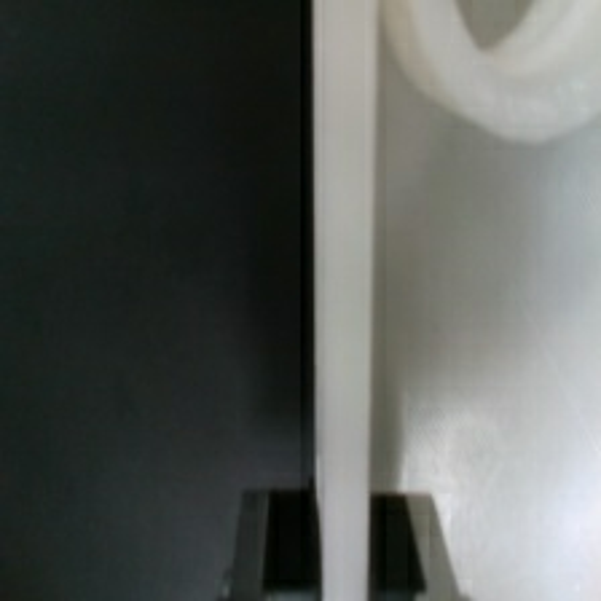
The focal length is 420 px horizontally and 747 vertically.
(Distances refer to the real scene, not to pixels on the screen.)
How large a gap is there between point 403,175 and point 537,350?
4.1cm

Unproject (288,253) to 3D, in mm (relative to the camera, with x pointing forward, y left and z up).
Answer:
(86, 3, 5)

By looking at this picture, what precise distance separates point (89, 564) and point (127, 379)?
2.9 centimetres

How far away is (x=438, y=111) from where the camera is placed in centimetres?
9.5

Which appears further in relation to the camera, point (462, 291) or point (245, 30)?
point (462, 291)

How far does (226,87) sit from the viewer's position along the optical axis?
0.081m

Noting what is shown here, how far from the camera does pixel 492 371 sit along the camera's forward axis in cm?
10.4

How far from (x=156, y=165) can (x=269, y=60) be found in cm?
2.5

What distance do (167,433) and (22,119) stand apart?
0.045 meters

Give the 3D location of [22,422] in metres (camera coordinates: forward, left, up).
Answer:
(0.092, 0.061, -0.015)

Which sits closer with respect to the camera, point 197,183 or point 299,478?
point 197,183

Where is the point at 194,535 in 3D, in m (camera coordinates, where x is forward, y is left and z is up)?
(0.098, 0.025, -0.031)

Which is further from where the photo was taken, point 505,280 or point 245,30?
point 505,280

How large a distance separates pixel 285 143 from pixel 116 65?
33 millimetres

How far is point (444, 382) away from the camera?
0.344ft

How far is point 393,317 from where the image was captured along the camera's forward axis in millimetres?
103

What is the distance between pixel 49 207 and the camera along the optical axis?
0.084 metres

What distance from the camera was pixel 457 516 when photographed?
11.0 centimetres

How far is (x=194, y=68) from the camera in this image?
8.0 centimetres

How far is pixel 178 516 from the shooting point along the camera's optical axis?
97mm

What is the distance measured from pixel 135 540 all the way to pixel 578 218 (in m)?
0.110
